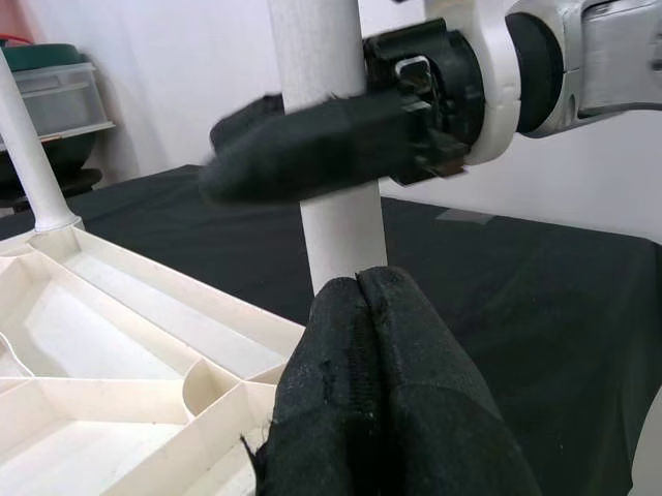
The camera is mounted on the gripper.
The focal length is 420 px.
**Question:** What's the camera depth reading for the point at (71,51)?
**Answer:** Estimated at 99.8 centimetres.

**Question:** What's the camera depth reading for the point at (100,367)?
**Answer:** Estimated at 28.2 centimetres.

**Question:** What's the camera depth reading for the point at (287,68)?
**Answer:** Estimated at 15.8 centimetres.

**Question:** What's the camera depth reading for the point at (53,399)?
**Answer:** Estimated at 24.7 centimetres.

**Question:** What's the camera depth reading for the point at (304,172)?
**Answer:** Estimated at 13.5 centimetres.

**Question:** What's the camera depth reading for the point at (68,323)?
**Answer:** Estimated at 33.1 centimetres.

**Question:** What's the distance from my viewpoint to the point at (290,122)?
**Answer:** The point at (290,122) sits about 13.2 centimetres away.

**Question:** Estimate how far the point at (53,399) lies from the point at (287,68) in the physical scene.
**Answer:** I get 22.7 centimetres.

